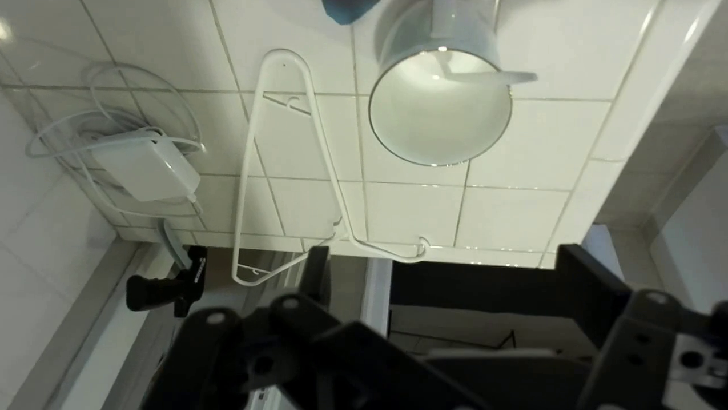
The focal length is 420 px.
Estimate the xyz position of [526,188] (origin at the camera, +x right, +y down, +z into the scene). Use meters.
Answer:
(0.171, -0.017, 0.440)

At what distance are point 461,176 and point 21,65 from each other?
1.461ft

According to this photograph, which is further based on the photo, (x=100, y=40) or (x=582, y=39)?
(x=100, y=40)

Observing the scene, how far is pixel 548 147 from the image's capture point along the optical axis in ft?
1.307

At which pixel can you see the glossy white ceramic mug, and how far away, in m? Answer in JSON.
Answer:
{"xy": [440, 114], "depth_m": 0.321}

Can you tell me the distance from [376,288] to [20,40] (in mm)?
1375

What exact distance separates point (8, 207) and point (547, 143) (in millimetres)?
549

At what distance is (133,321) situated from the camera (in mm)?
585

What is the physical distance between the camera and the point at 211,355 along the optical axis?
0.093m

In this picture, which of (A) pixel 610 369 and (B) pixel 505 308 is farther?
(B) pixel 505 308

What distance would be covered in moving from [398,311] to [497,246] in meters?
1.841

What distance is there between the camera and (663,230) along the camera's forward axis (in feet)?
5.375

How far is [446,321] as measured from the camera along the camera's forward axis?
2.302m

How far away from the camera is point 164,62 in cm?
38.1

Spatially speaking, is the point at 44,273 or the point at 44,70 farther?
the point at 44,273

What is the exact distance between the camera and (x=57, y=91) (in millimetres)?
424

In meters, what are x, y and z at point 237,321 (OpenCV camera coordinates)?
(-0.033, 0.030, 0.109)

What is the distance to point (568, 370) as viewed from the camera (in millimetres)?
91
